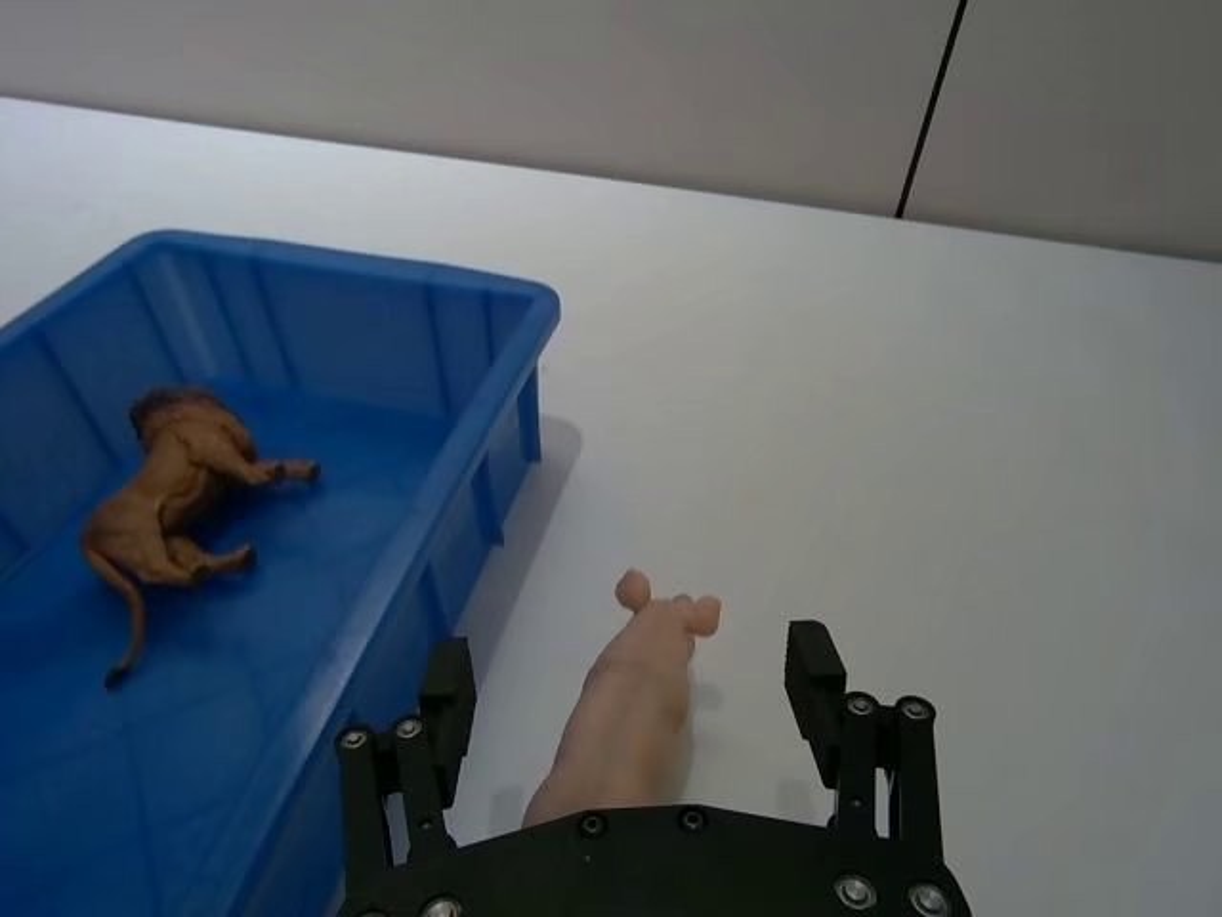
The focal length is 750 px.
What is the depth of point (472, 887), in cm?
10.3
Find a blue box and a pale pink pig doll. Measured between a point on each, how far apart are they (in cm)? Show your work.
Blue box: at (176, 791), depth ~ 21.8 cm
Pale pink pig doll: at (621, 744), depth ~ 17.9 cm
Offset in the image plane ~ 13.3 cm
Depth offset = 21.8 - 17.9 = 3.9 cm
Straight-line distance = sqrt(offset in the image plane**2 + depth offset**2) = sqrt(13.3**2 + 3.9**2) = 13.9 cm
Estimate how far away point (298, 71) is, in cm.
52.5
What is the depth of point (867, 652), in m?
0.26
